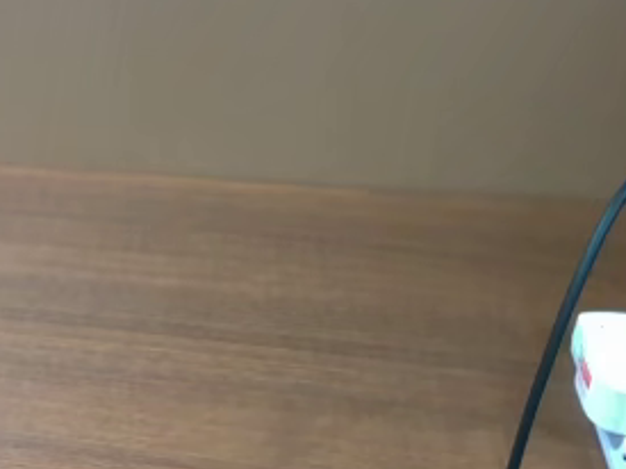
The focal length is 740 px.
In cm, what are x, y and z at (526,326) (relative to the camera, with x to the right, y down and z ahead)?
(13.2, 5.7, 46.4)

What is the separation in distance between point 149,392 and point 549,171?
0.40 metres

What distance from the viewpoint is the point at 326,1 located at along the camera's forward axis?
0.58 meters

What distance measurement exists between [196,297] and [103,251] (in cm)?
9.3

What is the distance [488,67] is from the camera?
59.2 centimetres

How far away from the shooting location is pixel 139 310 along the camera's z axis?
1.520 ft

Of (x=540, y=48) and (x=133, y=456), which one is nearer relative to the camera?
(x=133, y=456)

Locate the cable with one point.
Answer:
[531,404]

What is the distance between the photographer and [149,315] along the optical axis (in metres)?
0.46

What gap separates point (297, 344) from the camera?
43.8cm

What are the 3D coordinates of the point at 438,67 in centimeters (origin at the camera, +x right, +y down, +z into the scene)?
(10.1, -13.5, 59.5)

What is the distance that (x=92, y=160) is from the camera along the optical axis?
654 mm

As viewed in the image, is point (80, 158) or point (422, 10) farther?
point (80, 158)

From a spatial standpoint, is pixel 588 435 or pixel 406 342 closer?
pixel 588 435

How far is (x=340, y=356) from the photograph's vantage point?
43.0 cm

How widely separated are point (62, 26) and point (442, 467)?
18.14 inches

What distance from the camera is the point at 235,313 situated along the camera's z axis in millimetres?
465

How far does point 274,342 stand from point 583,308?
0.672 feet
